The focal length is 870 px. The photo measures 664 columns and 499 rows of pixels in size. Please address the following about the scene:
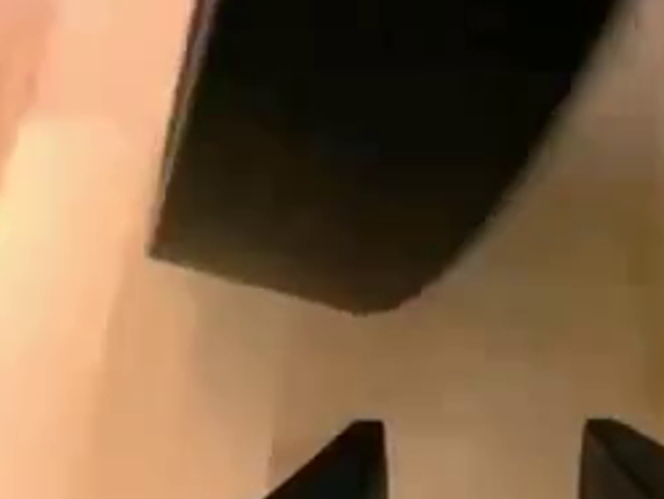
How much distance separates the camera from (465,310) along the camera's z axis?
201mm

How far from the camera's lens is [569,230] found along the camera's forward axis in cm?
20.7

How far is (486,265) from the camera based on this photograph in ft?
0.68

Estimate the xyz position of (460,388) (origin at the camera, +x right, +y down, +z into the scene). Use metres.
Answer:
(0.029, 0.031, 0.190)

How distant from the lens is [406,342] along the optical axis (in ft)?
0.66

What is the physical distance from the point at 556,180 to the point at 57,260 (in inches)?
5.35

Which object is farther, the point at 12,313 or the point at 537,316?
the point at 12,313

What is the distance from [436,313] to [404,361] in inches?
0.56

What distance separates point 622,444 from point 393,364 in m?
0.11

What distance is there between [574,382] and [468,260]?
0.04 meters

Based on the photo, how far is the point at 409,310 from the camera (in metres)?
0.20

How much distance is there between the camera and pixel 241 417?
0.656ft

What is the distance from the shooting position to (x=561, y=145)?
0.730ft

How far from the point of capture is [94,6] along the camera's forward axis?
12.08 inches

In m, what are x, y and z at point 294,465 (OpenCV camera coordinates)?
(-0.008, 0.048, 0.190)

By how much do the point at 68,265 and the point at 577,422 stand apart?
5.59 inches

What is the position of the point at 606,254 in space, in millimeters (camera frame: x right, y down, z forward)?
(66, 1, 200)

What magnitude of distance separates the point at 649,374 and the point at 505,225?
0.05 m

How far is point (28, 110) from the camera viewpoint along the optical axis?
0.29 metres
